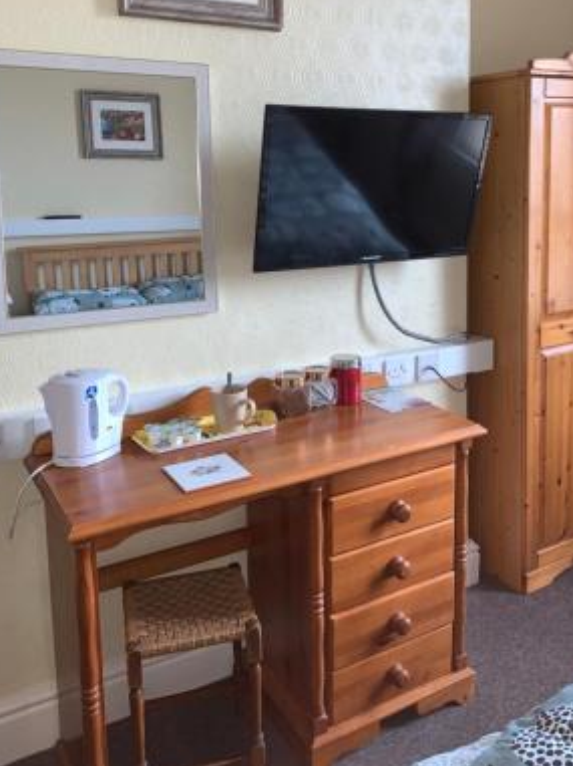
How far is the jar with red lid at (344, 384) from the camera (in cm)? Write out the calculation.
Endpoints: (345, 354), (345, 406)
Actual span: about 15.3 cm
Span in the image = 406 - 354 = 52 px
Focal length: about 790 px
Depth = focal length * actual span / span in the image = 790 * 15.3 / 52 = 232.4 cm
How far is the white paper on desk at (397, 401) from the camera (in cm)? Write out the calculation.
Endpoints: (366, 403), (427, 401)
Actual span: about 18.5 cm
Span in the image = sqrt((427 - 366)^2 + (403 - 401)^2) = 61 px
Depth = focal length * actual span / span in the image = 790 * 18.5 / 61 = 239.6 cm
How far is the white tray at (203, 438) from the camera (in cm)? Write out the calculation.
Endpoints: (132, 440), (276, 425)
Actual span: about 37.6 cm
Span in the image = sqrt((276 - 132)^2 + (440 - 425)^2) = 145 px
Depth = focal length * actual span / span in the image = 790 * 37.6 / 145 = 204.9 cm
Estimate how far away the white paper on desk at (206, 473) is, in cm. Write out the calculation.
Endpoints: (171, 480), (242, 464)
Actual span: about 17.0 cm
Span in the image = sqrt((242 - 171)^2 + (480 - 464)^2) = 73 px
Depth = focal length * actual span / span in the image = 790 * 17.0 / 73 = 184.0 cm
